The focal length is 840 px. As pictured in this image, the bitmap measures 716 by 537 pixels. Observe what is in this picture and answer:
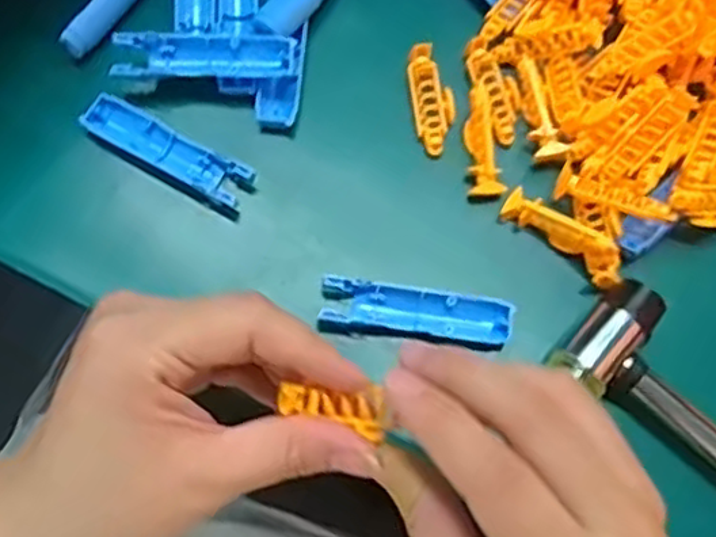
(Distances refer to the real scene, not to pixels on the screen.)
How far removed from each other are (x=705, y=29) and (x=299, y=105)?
6.95 inches

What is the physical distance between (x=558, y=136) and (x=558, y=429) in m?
0.16

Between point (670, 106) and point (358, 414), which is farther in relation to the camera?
point (670, 106)

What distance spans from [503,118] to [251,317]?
17.4 centimetres

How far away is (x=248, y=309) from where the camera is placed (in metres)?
0.26

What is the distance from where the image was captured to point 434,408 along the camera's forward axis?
0.25 metres

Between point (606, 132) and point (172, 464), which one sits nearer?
point (172, 464)

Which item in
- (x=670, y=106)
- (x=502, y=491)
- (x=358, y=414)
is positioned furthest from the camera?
(x=670, y=106)

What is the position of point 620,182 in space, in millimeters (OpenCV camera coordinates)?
(111, -37, 358)

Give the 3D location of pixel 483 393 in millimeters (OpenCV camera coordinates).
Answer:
(37, 37, 253)

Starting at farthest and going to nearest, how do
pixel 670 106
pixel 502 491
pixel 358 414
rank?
pixel 670 106 → pixel 358 414 → pixel 502 491

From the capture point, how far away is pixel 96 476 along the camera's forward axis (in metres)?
0.26

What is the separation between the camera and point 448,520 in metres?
0.27

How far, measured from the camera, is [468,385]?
0.843 ft

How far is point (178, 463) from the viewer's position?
0.26 metres

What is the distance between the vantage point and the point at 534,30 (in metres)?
0.38

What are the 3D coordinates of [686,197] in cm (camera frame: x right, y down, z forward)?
(13.6, -3.0, 34.9)

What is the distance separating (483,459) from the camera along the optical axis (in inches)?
9.68

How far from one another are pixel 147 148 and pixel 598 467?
0.23 meters

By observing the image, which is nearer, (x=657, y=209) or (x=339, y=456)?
(x=339, y=456)

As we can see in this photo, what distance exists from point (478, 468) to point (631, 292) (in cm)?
13.3

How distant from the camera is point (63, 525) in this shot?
0.868ft
